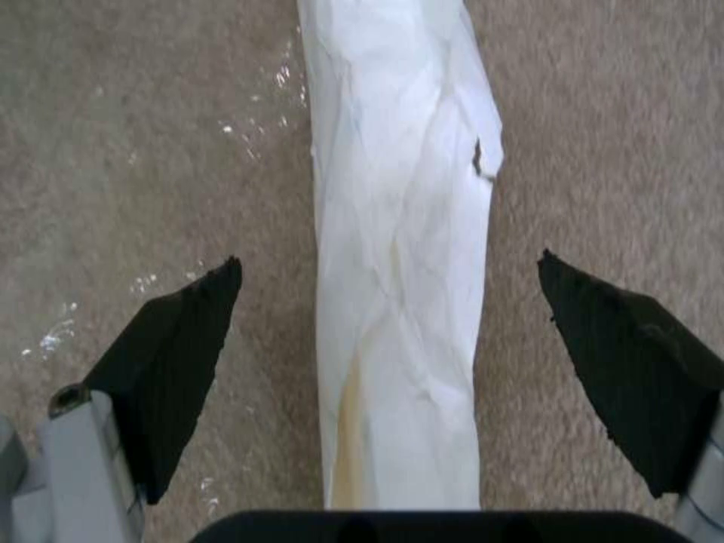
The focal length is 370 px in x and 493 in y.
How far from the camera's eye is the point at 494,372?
168mm

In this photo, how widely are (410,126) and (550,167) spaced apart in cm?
10.7

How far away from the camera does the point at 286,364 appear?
0.548 feet

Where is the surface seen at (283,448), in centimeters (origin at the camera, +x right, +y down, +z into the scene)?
(-3.4, 5.7, 15.8)

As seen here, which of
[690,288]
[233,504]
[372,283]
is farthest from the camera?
[690,288]

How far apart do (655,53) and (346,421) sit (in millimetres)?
245

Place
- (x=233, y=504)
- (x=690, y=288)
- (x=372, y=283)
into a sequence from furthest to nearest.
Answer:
(x=690, y=288)
(x=233, y=504)
(x=372, y=283)

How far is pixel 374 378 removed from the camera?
109mm

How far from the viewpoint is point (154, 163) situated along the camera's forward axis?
0.627ft

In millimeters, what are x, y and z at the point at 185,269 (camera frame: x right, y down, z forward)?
(-85, -1, 177)

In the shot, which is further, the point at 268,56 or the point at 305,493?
the point at 268,56

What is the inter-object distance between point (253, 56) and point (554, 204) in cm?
17.5

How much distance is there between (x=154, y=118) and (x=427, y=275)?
6.57 inches

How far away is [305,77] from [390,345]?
14.4 centimetres

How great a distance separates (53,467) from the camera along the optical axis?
59mm

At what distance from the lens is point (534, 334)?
17.3 centimetres

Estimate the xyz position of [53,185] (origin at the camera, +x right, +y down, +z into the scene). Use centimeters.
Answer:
(-15.6, -3.3, 18.6)

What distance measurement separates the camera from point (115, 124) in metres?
0.20

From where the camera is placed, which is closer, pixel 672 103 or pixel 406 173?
pixel 406 173

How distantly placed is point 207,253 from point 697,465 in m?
0.18

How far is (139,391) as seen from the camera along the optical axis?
70mm

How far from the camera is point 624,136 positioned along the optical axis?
0.662 ft

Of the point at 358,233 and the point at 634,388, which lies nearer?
the point at 634,388
